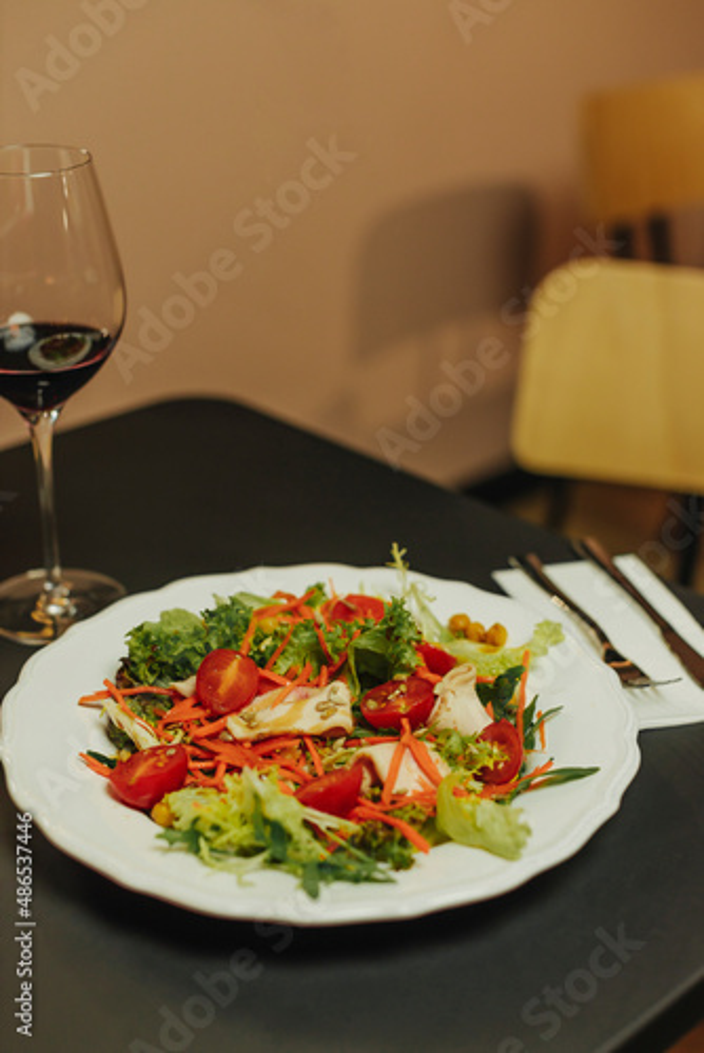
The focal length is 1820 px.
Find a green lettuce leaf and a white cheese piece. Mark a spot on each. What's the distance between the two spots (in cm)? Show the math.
Green lettuce leaf: at (266, 832), depth ≈ 75.4 cm
White cheese piece: at (296, 712), depth ≈ 82.1 cm
Offset in the image plane ≈ 4.4 cm
Depth offset = 82.1 - 75.4 = 6.7 cm
Total distance = sqrt(offset in the image plane^2 + depth offset^2) = sqrt(4.4^2 + 6.7^2) = 8.0 cm
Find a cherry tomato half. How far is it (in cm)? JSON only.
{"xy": [150, 776], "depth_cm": 78.7}
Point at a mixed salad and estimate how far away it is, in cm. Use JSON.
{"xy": [325, 731], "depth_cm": 82.1}
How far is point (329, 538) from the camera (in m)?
1.10
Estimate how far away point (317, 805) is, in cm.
77.2
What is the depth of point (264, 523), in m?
1.12
